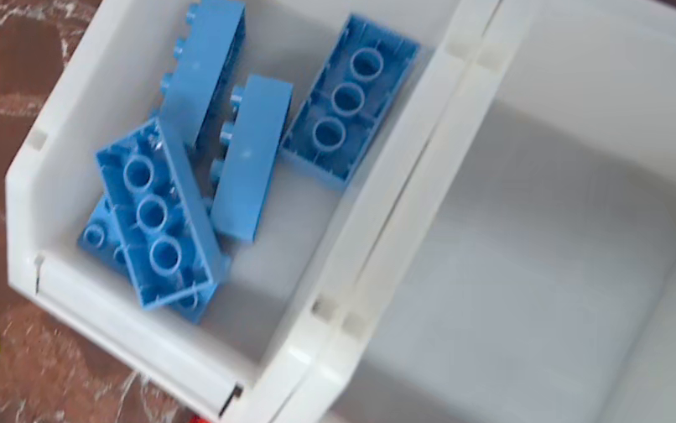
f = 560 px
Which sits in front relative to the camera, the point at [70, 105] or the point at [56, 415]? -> the point at [70, 105]
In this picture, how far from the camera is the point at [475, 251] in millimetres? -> about 274 mm
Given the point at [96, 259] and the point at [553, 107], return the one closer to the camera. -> the point at [96, 259]
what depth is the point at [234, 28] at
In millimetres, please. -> about 243 mm
